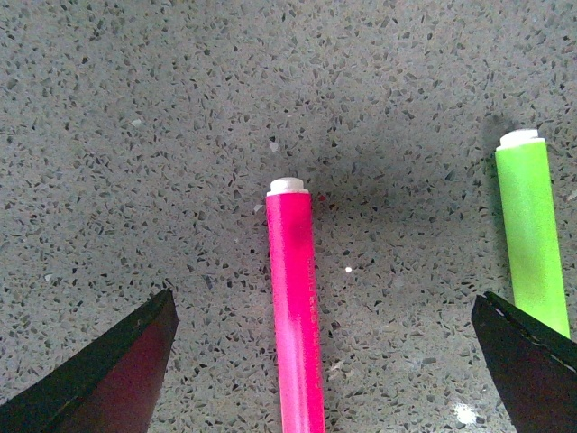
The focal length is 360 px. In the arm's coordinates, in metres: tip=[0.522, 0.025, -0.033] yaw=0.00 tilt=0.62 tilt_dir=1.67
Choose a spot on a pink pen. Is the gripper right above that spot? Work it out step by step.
Pink pen: at (289, 214)
Spot straight below the gripper: (316, 292)
Offset right in the picture ≈ -0.009 m
Offset up in the picture ≈ 0.026 m
Picture right, in the arm's axes = (cos(yaw), sin(yaw)) = (cos(0.00), sin(0.00)) = (1.000, 0.000)
Picture up, in the arm's axes = (-sin(yaw), cos(yaw)) = (0.000, 1.000)
Move = offset right × picture right + offset up × picture up = -0.009 × (1.000, 0.000) + 0.026 × (0.000, 1.000) = (-0.009, 0.026) m
Target = tip + move = (0.522, 0.025) + (-0.009, 0.026) = (0.513, 0.051) m
Length of the move = √((-0.009)² + 0.026²) = 0.028 m
Lined up (within 0.02 m)? 0.028 ≥ 0.02, so no
